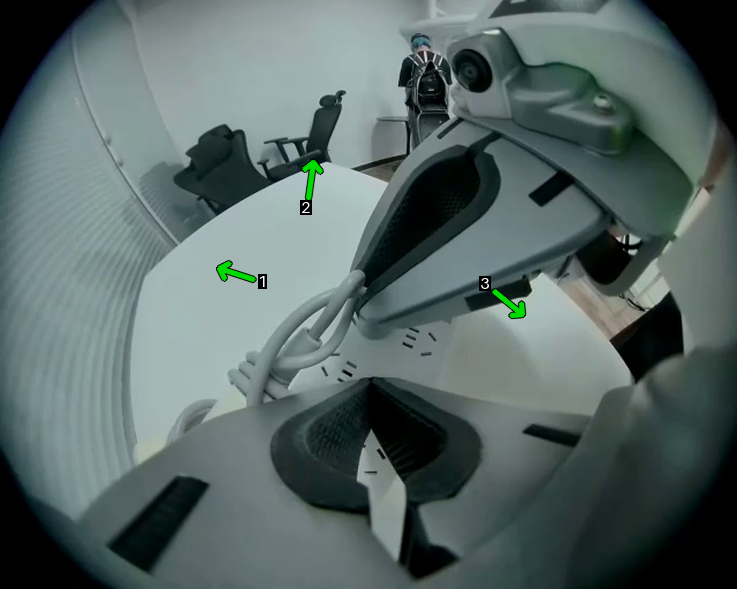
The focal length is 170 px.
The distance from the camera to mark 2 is 1381 mm.
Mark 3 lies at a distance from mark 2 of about 1891 mm.
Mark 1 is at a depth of 225 mm.
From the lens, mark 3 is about 155 mm away.
